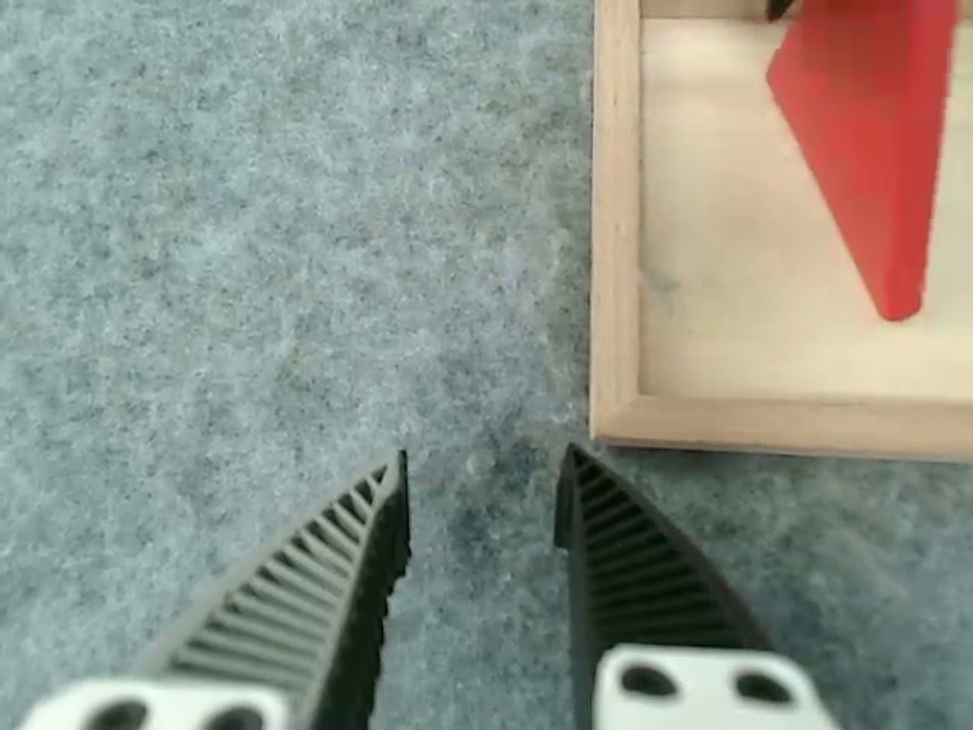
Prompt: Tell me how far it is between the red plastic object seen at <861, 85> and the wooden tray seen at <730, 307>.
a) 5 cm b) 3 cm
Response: a)

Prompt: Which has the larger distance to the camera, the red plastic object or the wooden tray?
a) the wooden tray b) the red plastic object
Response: a)

